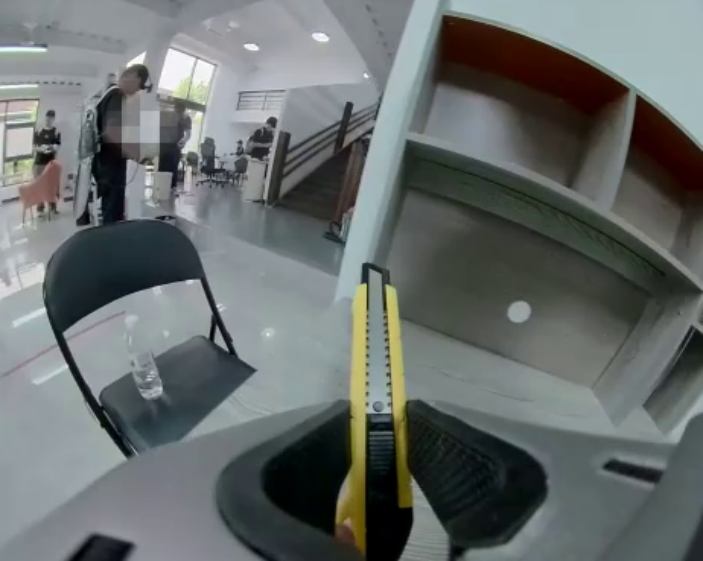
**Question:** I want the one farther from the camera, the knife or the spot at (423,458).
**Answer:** The knife

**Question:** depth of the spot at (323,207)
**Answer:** 3965 mm

